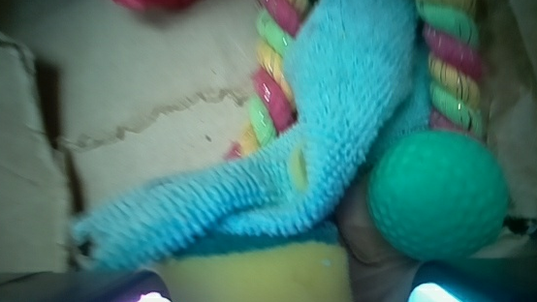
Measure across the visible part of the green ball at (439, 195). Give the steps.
Real size ≈ 3.6 cm
Endpoints: (368, 195), (508, 195)
Size in pixels = 508 − 368 = 140 px
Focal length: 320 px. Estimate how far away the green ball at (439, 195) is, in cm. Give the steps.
Depth = focal length × real size ÷ size in pixels = 320 × 3.6 ÷ 140 = 8.2 cm
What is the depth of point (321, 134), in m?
0.085
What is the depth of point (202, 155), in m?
0.128
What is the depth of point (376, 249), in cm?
11.5
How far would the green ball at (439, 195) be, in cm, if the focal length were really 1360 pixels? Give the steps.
Depth = focal length × real size ÷ size in pixels = 1360 × 3.6 ÷ 140 = 35.0 cm
